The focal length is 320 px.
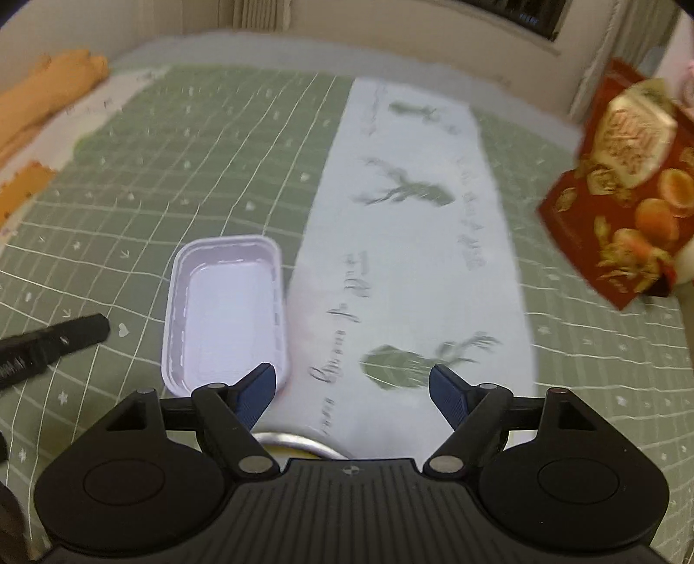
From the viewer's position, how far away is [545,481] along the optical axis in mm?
45

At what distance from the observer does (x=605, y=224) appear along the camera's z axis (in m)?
0.391

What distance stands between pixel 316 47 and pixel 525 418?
1.133 metres

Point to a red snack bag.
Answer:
[624, 195]

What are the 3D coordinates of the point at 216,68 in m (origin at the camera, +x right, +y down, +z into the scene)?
(-0.363, -0.603, 0.654)

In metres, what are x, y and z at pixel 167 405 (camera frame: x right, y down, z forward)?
(-0.055, 0.033, 0.082)

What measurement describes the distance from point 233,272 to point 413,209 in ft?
0.861

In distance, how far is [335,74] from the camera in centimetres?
69.2

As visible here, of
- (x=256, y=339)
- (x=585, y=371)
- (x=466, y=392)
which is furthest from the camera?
(x=585, y=371)

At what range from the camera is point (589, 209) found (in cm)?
40.5

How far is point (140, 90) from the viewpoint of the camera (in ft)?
1.862

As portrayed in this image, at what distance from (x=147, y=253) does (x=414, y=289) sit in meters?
0.331

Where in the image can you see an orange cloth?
(43, 99)

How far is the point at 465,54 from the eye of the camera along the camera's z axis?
1.399 metres

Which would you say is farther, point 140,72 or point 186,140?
point 140,72

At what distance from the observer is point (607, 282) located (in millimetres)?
422

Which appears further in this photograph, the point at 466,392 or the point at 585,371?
the point at 585,371

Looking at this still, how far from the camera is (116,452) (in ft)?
0.160

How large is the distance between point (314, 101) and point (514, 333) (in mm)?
580
